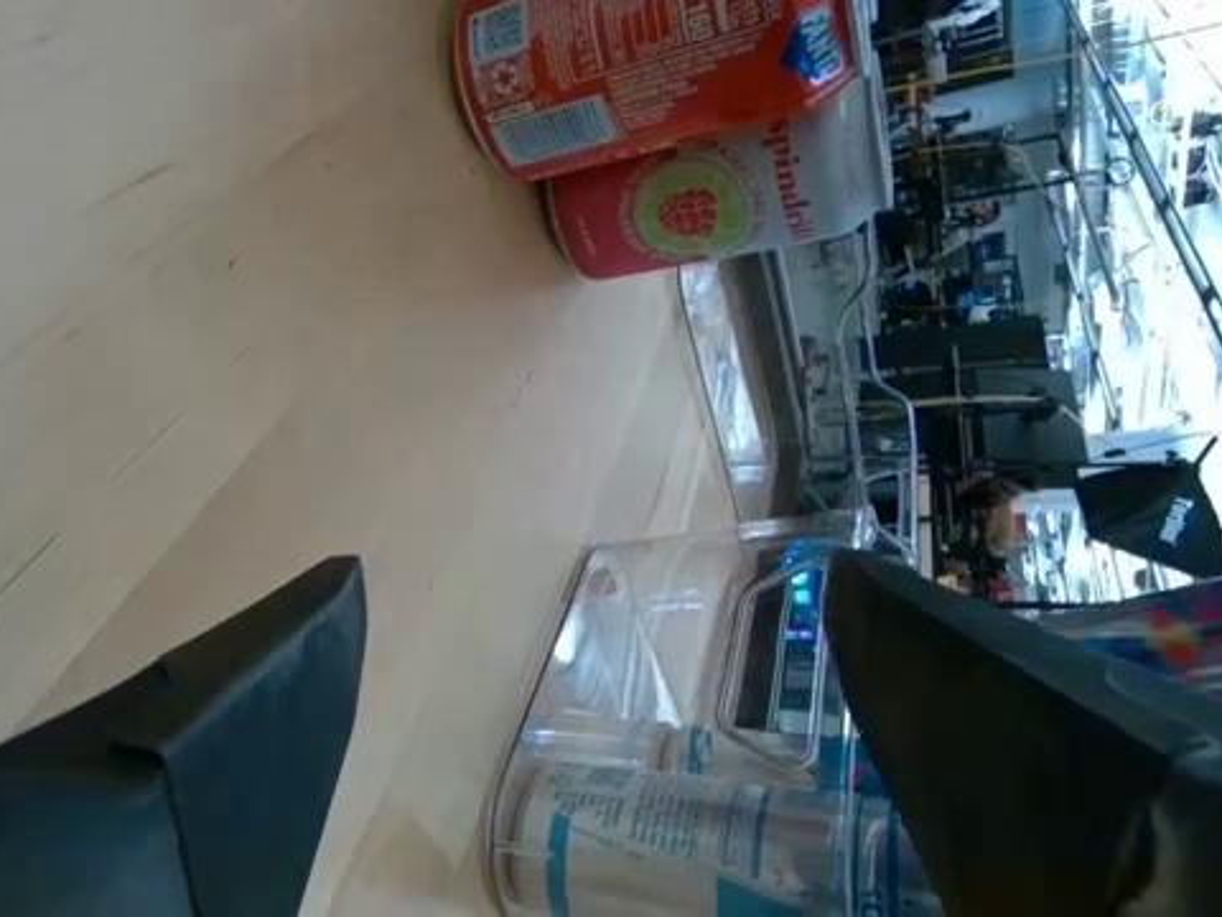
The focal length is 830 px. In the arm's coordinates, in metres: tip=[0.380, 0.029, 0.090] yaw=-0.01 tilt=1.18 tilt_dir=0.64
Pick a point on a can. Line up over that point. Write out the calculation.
Can: at (602, 80)
Spot straight below the gripper: (113, 607)
Offset right in the picture ≈ 0.100 m
Offset up in the picture ≈ 0.160 m
Picture right, in the arm's axes = (cos(yaw), sin(yaw)) = (cos(-0.01), sin(-0.01)) = (1.000, -0.010)
Picture up, in the arm's axes = (-sin(yaw), cos(yaw)) = (0.010, 1.000)
Move = offset right × picture right + offset up × picture up = 0.100 × (1.000, -0.010) + 0.160 × (0.010, 1.000) = (0.102, 0.159) m
Goal = tip + move = (0.380, 0.029) + (0.102, 0.159) = (0.482, 0.188) m
Distance to move = √(0.102² + 0.159²) = 0.189 m
Already lined up (within 0.02 m)? 0.189 ≥ 0.02, so no
